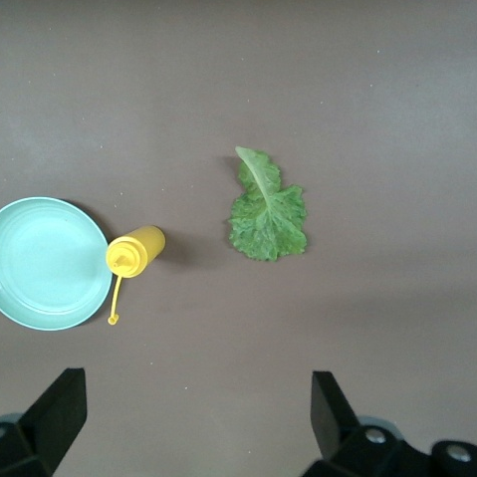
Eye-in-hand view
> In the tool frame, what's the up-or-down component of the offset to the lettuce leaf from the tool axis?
5.6 centimetres up
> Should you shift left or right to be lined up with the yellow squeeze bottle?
left
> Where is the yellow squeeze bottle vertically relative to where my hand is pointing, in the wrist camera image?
1.8 centimetres up
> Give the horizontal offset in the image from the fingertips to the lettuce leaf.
7.0 centimetres right
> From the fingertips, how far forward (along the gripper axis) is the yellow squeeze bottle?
26.4 centimetres
